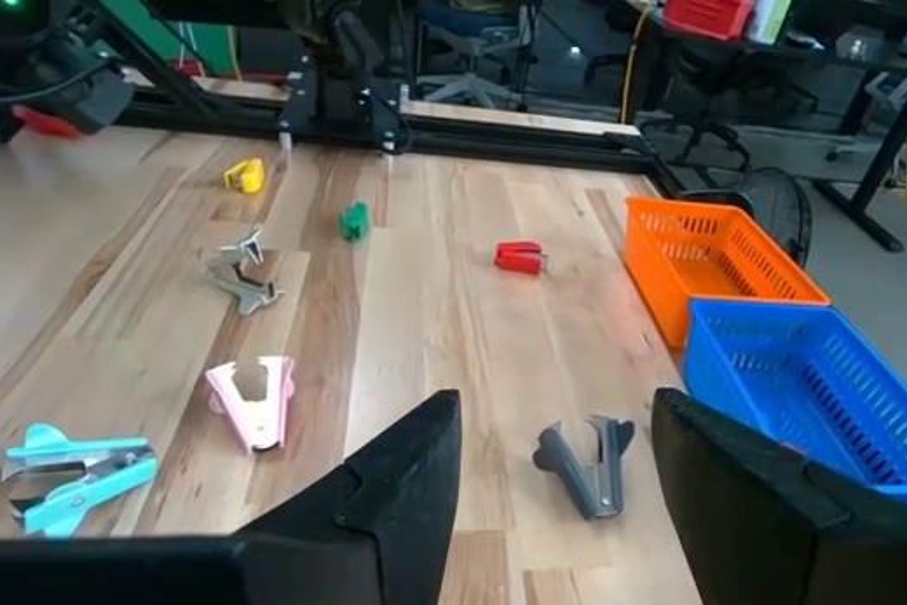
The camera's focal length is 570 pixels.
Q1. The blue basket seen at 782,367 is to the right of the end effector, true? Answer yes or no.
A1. yes

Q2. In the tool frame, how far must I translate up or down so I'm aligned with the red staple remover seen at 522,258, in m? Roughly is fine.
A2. down 0.07

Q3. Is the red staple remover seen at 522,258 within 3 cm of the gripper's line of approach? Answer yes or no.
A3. no

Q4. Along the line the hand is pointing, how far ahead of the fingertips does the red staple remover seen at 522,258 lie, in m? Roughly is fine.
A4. 0.36

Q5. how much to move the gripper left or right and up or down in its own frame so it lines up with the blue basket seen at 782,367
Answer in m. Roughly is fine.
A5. right 0.19, down 0.12

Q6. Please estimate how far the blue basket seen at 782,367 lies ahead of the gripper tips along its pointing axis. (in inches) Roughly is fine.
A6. 11

